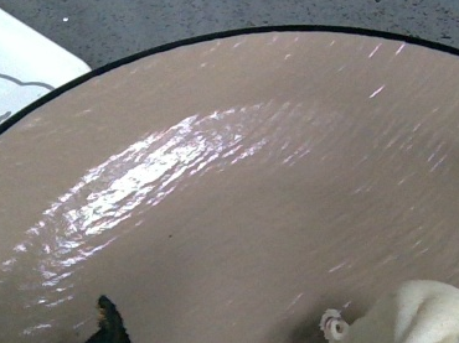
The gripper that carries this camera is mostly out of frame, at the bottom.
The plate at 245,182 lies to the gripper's left.
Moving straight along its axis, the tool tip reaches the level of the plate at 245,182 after 7.5 cm.
